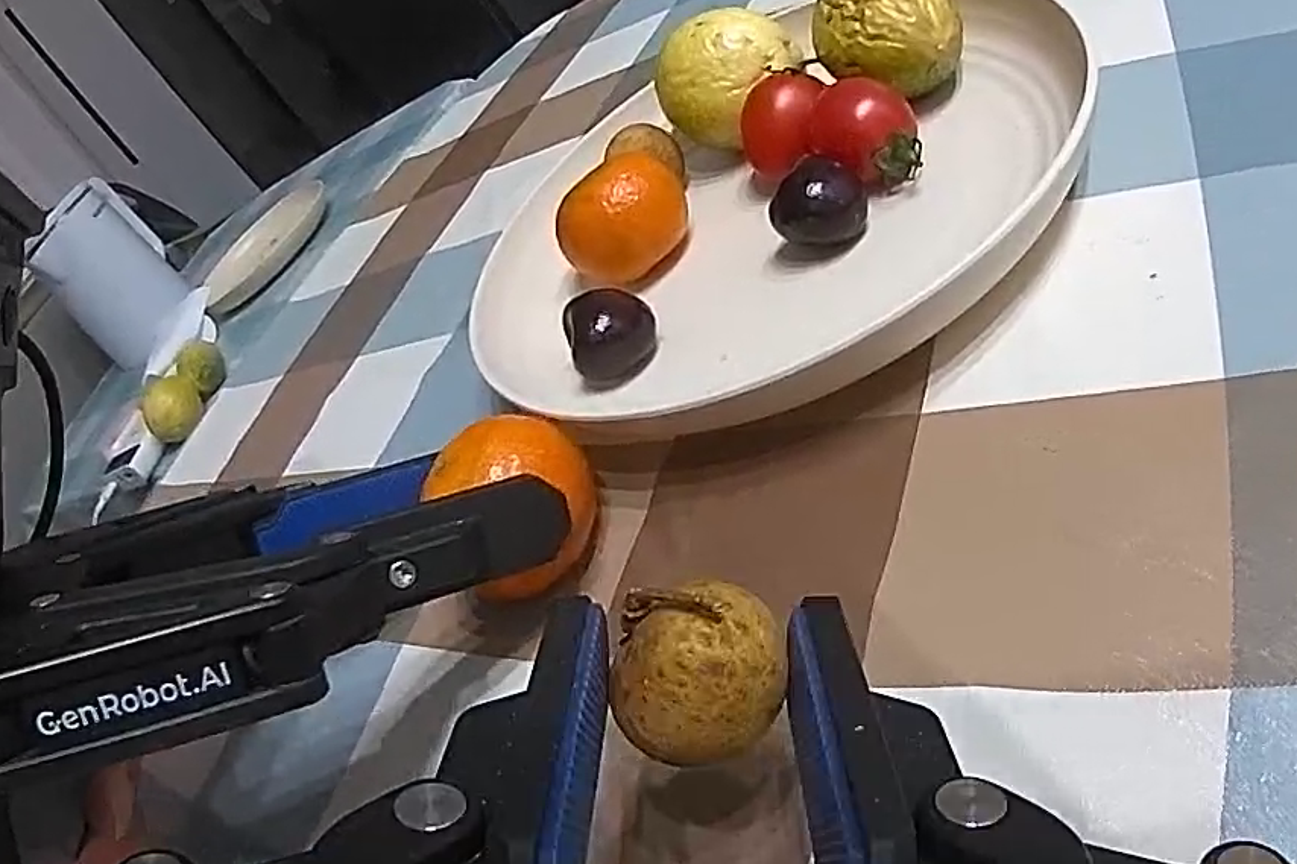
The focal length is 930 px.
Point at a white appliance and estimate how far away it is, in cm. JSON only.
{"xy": [111, 272], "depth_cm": 99.3}
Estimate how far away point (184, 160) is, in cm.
284.4
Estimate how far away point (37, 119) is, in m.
2.717
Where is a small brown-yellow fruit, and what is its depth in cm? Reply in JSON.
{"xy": [699, 670], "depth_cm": 11.6}
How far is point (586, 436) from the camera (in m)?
0.223
